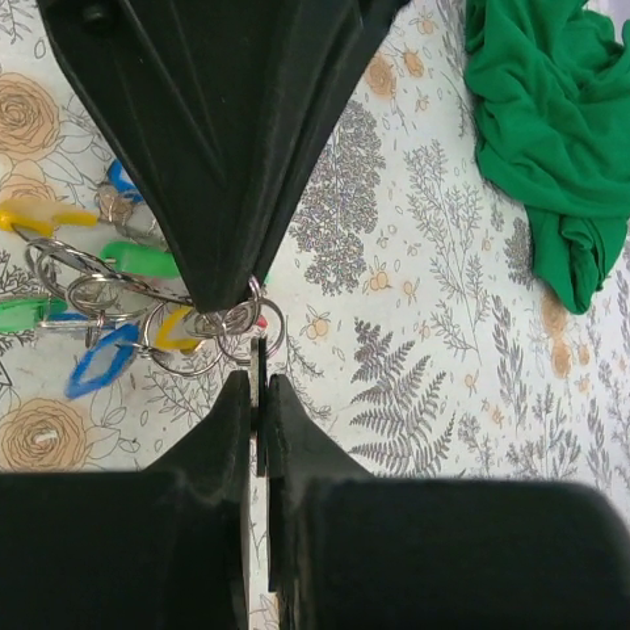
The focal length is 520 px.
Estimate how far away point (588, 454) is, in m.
0.449
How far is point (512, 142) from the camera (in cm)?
37.2
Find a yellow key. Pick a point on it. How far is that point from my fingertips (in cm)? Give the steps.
Where the fingertips would meet: at (260, 385), depth ≈ 14.9 cm
Yellow key: at (38, 215), depth ≈ 23.0 cm
Forward = object depth - fingertip depth = 23.0 - 14.9 = 8.1 cm
Right of the fingertips ≈ -10.0 cm
Down from the fingertips ≈ -6.6 cm
Straight-line distance = sqrt(forward^2 + right^2 + down^2) = sqrt(8.1^2 + (-10.0)^2 + (-6.6)^2) = 14.5 cm
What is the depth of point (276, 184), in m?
0.115
